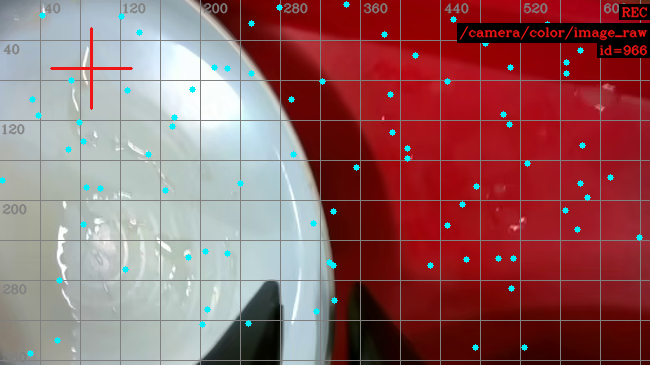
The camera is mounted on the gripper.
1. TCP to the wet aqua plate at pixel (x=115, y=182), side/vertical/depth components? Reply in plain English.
Approximately 67 mm to the left, 10 mm up and 41 mm forward.
